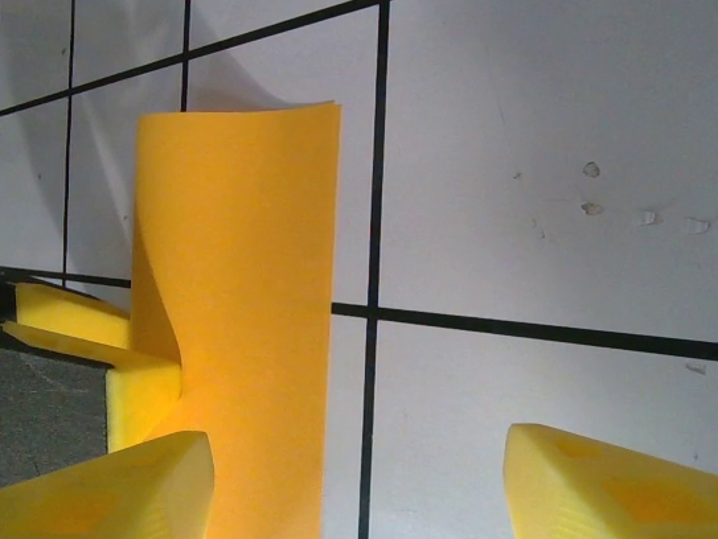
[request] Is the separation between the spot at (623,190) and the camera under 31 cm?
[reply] Yes.
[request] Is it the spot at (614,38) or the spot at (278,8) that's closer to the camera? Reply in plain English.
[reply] Of the spot at (614,38) and the spot at (278,8), the shallower in depth is the spot at (614,38).
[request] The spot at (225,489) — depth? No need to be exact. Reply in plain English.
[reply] The distance from the camera to the spot at (225,489) is 20 cm.
